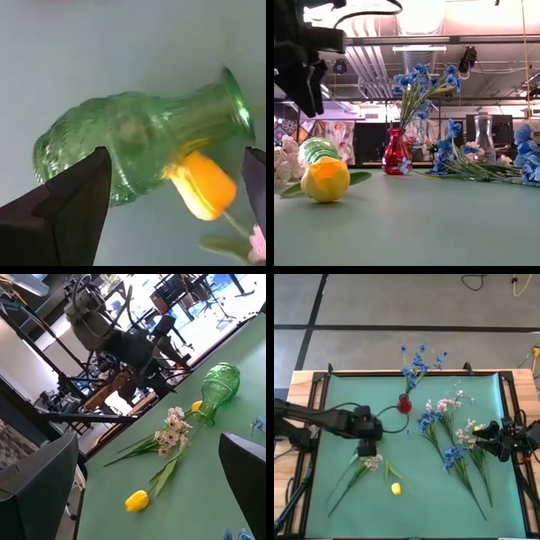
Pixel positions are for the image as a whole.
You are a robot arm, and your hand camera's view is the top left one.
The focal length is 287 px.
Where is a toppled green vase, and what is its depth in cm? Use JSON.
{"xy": [142, 140], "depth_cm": 16.2}
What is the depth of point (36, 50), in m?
0.249
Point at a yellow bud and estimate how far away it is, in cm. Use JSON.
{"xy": [202, 186], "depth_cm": 17.8}
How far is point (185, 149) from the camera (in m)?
0.171
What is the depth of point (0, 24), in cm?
26.0
